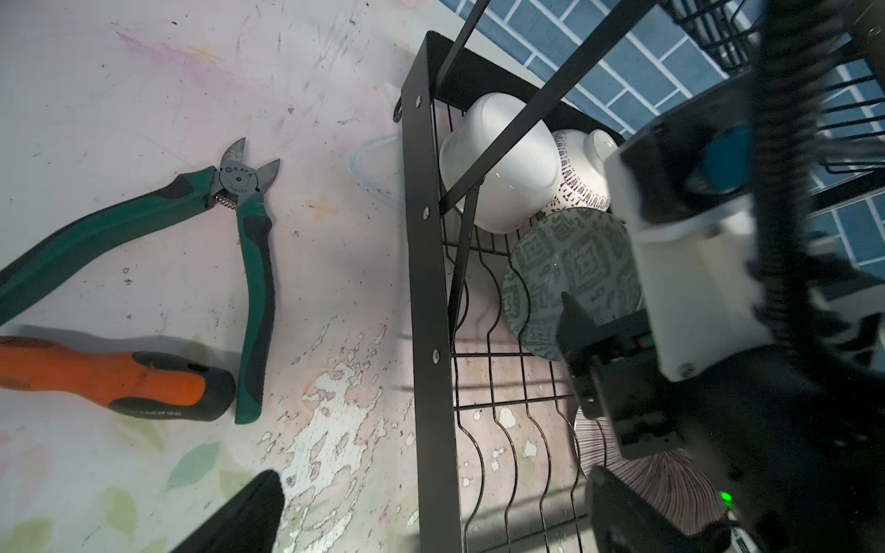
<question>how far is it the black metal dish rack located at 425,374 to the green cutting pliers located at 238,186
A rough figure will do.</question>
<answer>Roughly 0.17 m</answer>
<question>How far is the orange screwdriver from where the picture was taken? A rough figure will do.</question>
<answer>Roughly 0.15 m</answer>
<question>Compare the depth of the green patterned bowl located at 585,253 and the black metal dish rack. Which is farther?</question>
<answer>The green patterned bowl</answer>
